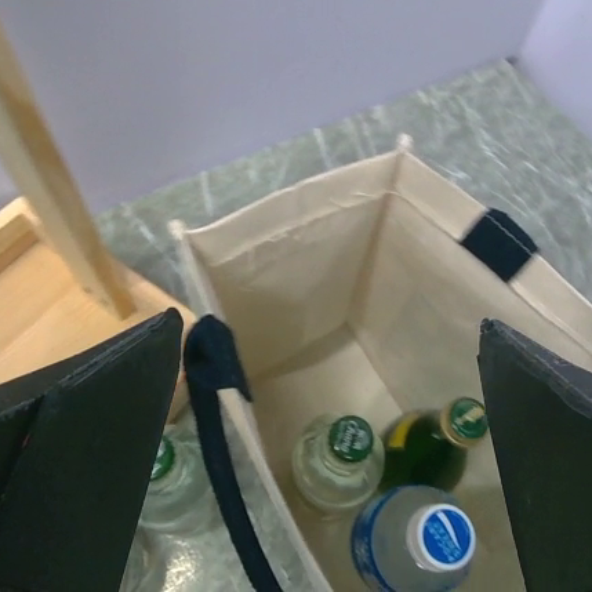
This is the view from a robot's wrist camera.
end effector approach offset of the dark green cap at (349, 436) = 4.3 cm
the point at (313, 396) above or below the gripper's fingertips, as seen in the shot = below
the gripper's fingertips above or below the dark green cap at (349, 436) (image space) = above
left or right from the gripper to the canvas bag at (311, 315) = left
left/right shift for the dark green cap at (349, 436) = right by 0.5 cm
